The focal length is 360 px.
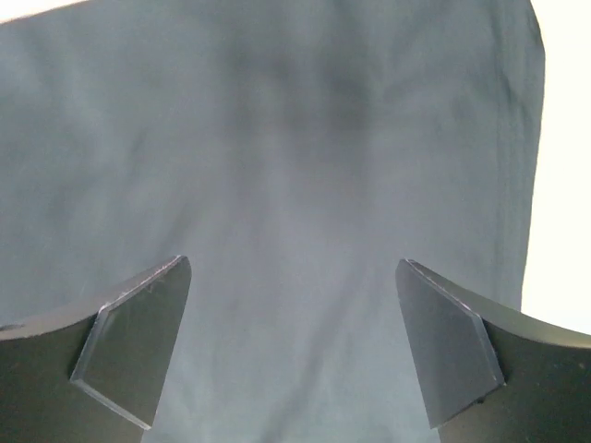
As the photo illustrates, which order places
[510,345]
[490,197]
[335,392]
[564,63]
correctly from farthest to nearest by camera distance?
[335,392], [490,197], [564,63], [510,345]

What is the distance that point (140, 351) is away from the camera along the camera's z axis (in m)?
0.105

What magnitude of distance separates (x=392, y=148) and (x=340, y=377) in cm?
18.5

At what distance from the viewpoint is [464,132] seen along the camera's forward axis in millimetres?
202

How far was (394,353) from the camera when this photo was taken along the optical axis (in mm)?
270

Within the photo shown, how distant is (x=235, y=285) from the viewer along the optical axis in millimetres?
265

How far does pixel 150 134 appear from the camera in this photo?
0.748 ft

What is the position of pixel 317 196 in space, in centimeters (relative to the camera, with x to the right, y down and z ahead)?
(1.3, -1.6, 22.9)

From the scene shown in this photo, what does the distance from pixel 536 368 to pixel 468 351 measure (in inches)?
0.98

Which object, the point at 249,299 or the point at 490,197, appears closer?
the point at 490,197

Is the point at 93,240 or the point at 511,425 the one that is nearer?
the point at 511,425

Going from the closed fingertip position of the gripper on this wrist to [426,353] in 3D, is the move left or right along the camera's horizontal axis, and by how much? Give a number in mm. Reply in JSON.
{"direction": "right", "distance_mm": 44}

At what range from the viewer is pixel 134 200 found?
249 mm

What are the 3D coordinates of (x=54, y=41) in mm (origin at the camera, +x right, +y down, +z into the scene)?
(-145, -107, 213)

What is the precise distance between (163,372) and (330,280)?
0.484 ft

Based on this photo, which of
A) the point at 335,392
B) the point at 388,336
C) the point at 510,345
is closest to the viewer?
the point at 510,345

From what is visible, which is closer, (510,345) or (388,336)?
(510,345)

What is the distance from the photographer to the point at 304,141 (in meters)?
0.217

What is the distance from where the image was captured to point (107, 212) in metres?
0.256

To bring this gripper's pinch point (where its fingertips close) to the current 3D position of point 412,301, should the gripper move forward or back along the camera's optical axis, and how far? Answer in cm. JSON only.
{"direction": "back", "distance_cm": 2.1}

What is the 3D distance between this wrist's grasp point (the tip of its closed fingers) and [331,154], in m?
0.093

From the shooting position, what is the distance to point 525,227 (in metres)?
0.219

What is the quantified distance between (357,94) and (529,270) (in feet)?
0.515

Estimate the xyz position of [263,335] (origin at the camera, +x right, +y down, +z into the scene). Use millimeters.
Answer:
(-26, 89, 281)

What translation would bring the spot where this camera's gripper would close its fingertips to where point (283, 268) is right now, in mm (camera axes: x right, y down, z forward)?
(-6, 15, 104)

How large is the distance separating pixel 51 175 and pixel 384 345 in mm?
268

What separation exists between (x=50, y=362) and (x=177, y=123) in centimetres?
18.1
